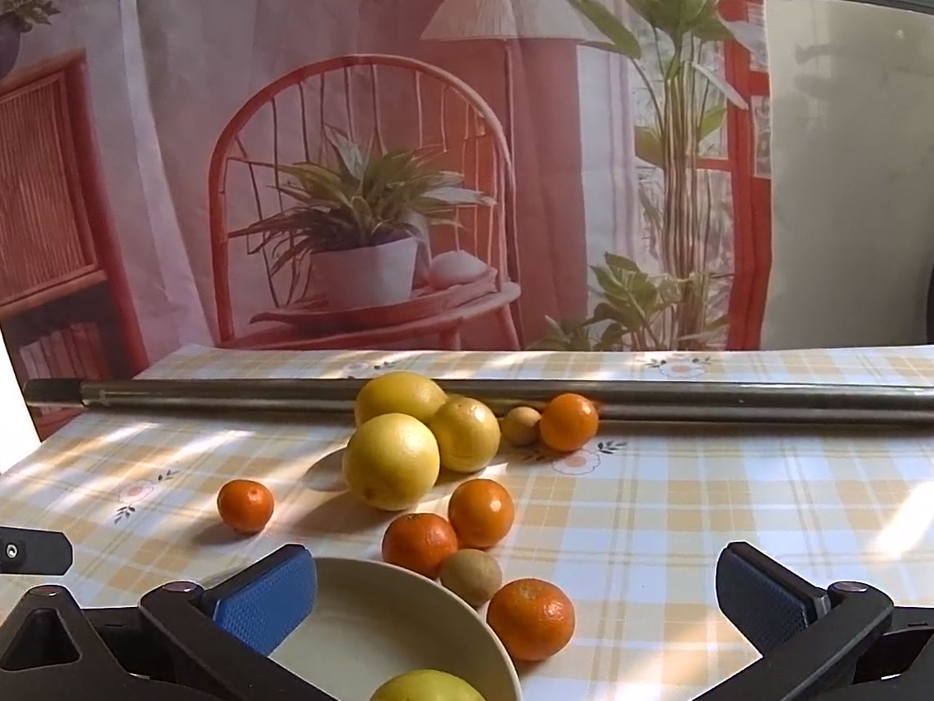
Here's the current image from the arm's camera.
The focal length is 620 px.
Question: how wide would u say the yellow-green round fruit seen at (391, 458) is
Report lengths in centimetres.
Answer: 5.2 centimetres or so.

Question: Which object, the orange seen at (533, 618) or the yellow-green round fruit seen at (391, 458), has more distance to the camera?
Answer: It would be the yellow-green round fruit.

